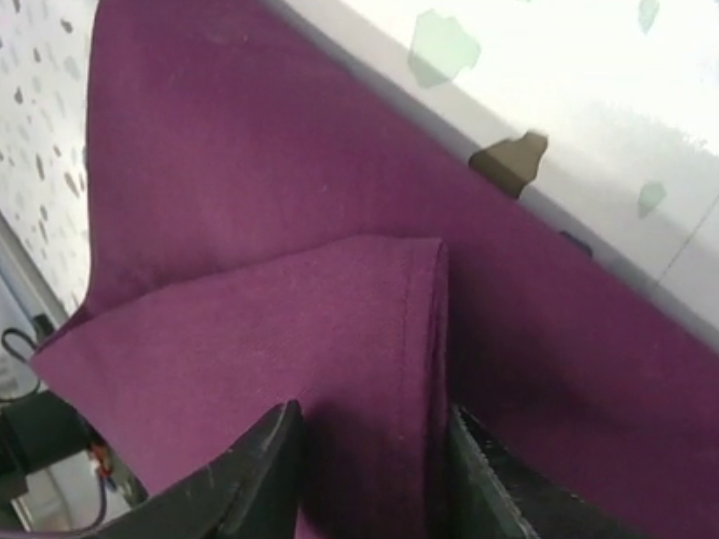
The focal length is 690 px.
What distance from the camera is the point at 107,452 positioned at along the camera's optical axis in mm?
595

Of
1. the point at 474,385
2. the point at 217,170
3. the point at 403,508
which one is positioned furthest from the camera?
the point at 217,170

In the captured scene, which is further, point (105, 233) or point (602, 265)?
point (105, 233)

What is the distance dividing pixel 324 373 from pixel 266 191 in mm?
52

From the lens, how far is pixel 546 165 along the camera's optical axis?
0.515ft

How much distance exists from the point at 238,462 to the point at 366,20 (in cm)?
12.8

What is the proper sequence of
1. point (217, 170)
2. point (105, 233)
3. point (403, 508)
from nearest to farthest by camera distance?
point (403, 508), point (217, 170), point (105, 233)

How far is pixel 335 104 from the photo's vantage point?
0.18 metres

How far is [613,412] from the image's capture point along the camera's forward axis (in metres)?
0.13

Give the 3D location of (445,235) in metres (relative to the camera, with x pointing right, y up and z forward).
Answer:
(0.019, 0.007, 0.151)

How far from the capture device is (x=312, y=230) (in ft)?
0.54

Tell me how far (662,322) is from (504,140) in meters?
0.06

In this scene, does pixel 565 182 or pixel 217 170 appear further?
pixel 217 170

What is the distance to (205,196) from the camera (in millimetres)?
186

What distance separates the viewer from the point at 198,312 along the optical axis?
0.18m

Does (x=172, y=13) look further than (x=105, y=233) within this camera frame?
No

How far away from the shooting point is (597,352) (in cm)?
13.7

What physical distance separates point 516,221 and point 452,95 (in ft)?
0.13

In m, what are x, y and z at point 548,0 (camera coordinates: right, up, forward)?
(0.039, 0.055, 0.145)

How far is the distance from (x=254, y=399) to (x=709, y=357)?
9.7 centimetres

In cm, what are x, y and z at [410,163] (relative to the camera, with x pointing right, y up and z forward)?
(1.2, 2.4, 16.3)

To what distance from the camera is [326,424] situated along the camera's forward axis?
0.463ft

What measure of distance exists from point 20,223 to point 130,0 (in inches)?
17.78
